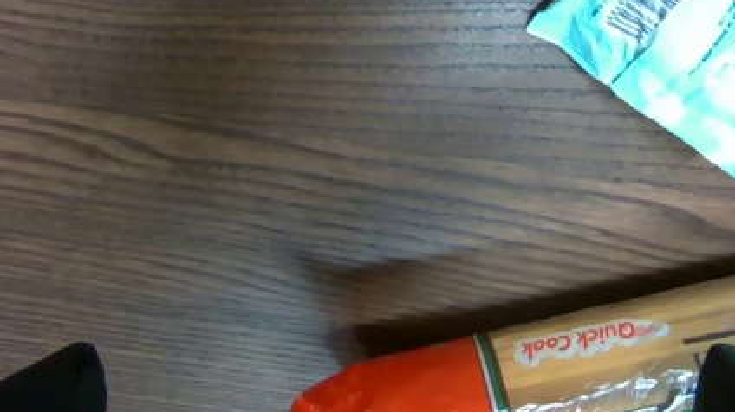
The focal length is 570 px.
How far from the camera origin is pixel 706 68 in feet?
0.516

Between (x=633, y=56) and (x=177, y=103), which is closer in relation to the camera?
(x=633, y=56)

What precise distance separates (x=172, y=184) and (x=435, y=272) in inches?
4.04

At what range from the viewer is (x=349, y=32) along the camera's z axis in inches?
7.25

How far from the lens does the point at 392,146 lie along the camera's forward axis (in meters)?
0.198

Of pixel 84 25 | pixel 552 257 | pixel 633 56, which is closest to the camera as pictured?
pixel 633 56

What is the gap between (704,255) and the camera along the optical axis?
0.208m

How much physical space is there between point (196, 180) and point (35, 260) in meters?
0.074

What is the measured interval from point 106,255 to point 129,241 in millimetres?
11

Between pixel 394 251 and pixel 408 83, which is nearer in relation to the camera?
pixel 408 83

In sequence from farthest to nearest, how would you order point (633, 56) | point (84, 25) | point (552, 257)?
point (552, 257) → point (84, 25) → point (633, 56)

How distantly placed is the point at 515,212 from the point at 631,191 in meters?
0.042

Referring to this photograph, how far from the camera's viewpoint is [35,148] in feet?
0.670

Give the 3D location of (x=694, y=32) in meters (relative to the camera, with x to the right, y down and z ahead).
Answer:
(0.093, -0.050, 0.154)

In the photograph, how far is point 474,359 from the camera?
191 mm

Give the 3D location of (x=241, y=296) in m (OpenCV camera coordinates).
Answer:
(-0.049, 0.035, 0.223)

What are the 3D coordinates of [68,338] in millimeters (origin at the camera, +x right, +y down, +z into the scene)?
(-120, 53, 234)

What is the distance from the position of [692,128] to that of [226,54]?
0.498 feet

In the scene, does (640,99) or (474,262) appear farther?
(474,262)

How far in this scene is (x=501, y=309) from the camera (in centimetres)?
22.0

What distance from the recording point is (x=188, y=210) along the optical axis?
0.210 m

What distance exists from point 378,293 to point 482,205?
5.3 cm

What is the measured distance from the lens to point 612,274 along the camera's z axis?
21.2 cm
